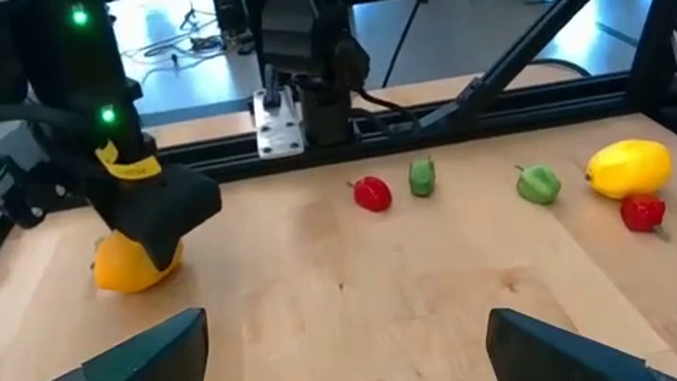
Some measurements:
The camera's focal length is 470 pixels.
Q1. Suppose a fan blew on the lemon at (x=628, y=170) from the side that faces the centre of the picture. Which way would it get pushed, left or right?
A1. right

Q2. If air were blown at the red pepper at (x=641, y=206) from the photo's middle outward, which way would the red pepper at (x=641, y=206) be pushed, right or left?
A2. right

